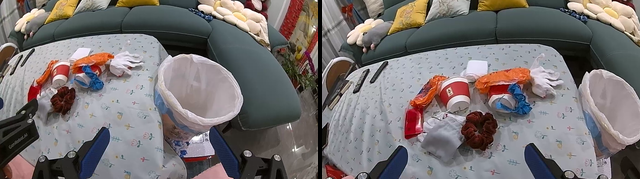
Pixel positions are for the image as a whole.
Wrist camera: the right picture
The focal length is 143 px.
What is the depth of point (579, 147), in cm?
21.2
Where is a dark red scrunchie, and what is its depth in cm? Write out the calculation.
Pixel: (479, 130)
Edge pixels: (463, 124), (494, 135)
Apparent size = sqrt((494 - 463)^2 + (135 - 124)^2) = 33 px
True size ≈ 6.3 cm
Depth = focal length * true size / apparent size = 143 * 6.3 / 33 = 27.3 cm
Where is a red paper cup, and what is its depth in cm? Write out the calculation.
Pixel: (455, 94)
Edge pixels: (440, 98), (469, 90)
Apparent size = sqrt((469 - 440)^2 + (98 - 90)^2) = 30 px
True size ≈ 7.6 cm
Depth = focal length * true size / apparent size = 143 * 7.6 / 30 = 36.2 cm
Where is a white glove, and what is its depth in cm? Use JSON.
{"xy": [543, 82], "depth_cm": 30.3}
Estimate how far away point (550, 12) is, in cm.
77.2
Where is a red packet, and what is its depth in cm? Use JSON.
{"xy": [412, 123], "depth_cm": 34.3}
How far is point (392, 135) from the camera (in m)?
0.344
